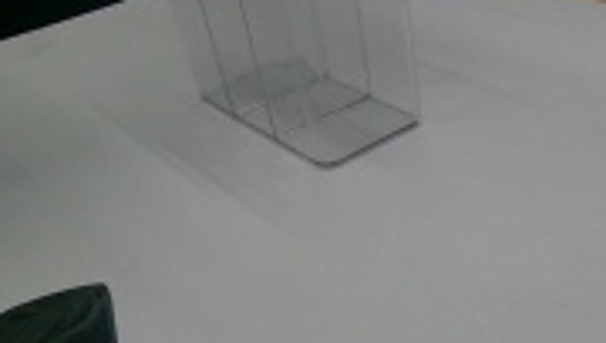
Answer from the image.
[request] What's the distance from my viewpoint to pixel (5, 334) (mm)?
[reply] 77 millimetres
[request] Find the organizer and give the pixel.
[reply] (291, 15)
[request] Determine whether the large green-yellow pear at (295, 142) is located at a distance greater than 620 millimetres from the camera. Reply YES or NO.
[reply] I can't find the large green-yellow pear in this picture.
